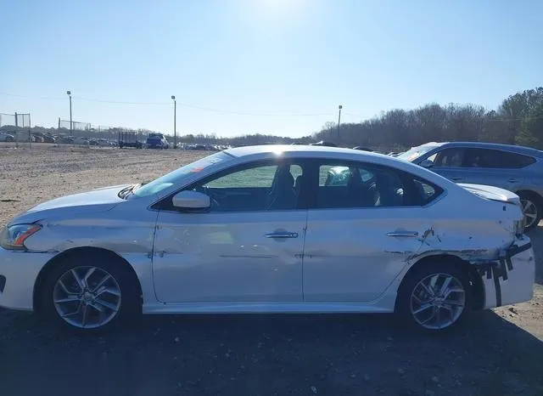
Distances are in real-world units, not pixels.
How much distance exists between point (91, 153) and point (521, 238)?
38103 mm

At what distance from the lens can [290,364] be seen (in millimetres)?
3725

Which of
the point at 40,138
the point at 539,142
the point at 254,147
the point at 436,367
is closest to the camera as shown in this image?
the point at 436,367

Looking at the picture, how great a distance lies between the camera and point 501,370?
375 centimetres

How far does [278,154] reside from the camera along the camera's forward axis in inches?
173

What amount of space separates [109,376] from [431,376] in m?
2.47

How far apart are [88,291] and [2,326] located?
3.18 ft

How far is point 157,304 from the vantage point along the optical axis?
4.06 meters

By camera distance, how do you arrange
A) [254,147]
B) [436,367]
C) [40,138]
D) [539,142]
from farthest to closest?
[40,138]
[539,142]
[254,147]
[436,367]

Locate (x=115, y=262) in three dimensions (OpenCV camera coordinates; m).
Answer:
(-1.35, 0.56, 4.04)

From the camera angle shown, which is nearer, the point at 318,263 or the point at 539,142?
the point at 318,263

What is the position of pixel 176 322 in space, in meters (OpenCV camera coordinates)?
(-0.91, 1.20, 4.48)

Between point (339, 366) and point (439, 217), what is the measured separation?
1.61m

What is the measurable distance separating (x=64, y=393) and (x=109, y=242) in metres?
1.21

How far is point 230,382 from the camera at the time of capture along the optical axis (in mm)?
3445

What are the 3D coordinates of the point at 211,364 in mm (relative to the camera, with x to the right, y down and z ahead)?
(-475, 1323, 3691)

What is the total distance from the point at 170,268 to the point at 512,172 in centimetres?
777

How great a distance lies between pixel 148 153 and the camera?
44406mm

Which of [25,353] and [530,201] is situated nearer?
[25,353]

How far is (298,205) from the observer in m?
4.18

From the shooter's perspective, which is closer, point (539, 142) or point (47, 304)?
point (47, 304)

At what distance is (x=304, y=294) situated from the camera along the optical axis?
413 centimetres

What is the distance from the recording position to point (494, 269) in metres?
4.30
